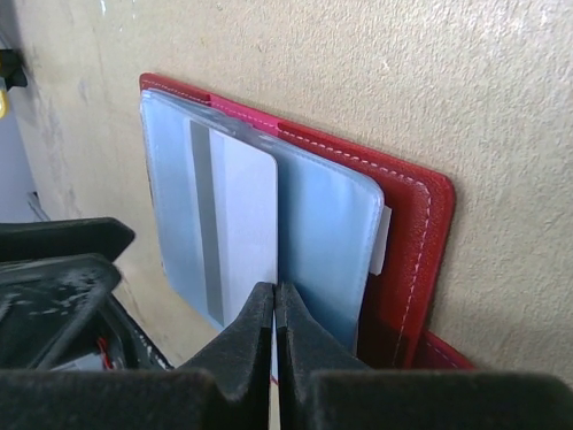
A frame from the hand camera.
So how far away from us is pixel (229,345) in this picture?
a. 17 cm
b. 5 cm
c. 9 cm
c.
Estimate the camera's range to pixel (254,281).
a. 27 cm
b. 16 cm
b.
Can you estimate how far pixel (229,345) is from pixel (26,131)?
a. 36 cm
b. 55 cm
b.
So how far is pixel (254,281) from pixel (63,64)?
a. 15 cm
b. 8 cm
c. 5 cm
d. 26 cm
d.
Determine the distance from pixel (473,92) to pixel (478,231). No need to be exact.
3 cm.
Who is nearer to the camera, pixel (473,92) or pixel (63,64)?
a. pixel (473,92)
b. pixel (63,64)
a.
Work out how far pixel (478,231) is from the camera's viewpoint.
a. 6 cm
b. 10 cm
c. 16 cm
b.
